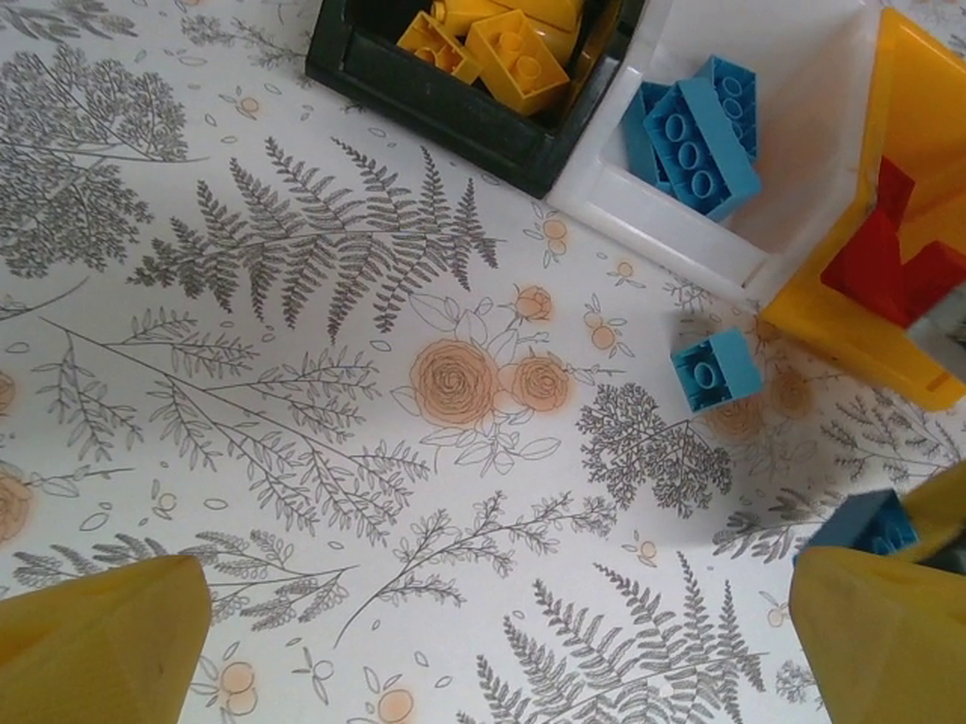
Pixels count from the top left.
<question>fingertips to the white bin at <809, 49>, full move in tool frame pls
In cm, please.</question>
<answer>18.2 cm right / 8.8 cm up / 31.2 cm forward</answer>
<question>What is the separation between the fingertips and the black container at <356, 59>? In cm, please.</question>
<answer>23.4 cm</answer>
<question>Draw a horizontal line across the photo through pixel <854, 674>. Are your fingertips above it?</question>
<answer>Yep</answer>
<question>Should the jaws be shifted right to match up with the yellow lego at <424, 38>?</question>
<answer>Nope</answer>
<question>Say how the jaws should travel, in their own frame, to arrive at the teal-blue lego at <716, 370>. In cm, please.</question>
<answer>10.6 cm right / 5.3 cm down / 18.1 cm forward</answer>
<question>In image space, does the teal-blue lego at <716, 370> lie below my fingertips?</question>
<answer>Nope</answer>
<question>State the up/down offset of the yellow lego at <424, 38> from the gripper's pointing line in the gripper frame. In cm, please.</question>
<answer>9.0 cm up</answer>
